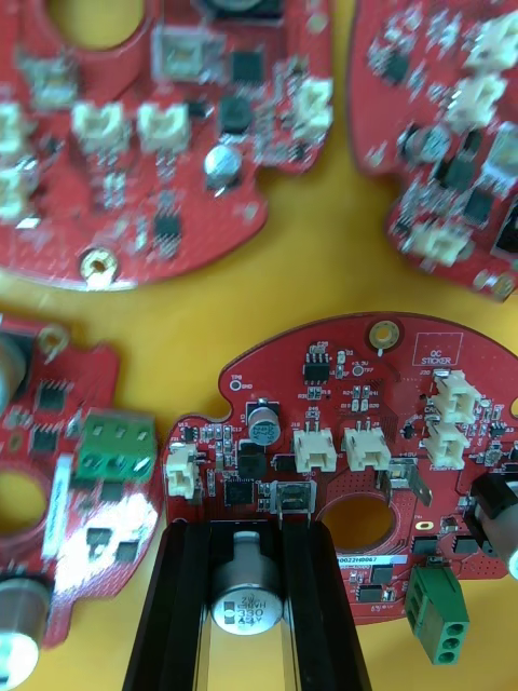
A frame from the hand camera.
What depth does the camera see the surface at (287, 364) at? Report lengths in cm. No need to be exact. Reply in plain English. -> Around 9 cm.
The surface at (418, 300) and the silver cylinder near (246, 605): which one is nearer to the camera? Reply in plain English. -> The silver cylinder near (246, 605), by the look of it.
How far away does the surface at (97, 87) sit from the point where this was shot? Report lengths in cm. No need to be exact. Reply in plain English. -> Depth: 8 cm.
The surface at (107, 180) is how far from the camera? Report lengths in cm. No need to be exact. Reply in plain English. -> Maybe 8 cm.
